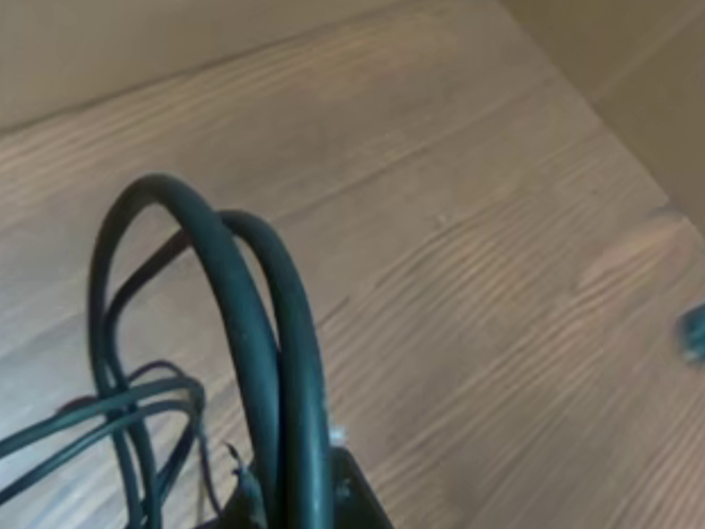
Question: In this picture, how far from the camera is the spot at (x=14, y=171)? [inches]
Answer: ~21.6 inches.

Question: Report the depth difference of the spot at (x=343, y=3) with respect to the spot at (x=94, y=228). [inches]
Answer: ~8.3 inches.

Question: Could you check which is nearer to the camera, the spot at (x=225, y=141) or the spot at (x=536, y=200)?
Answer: The spot at (x=225, y=141).

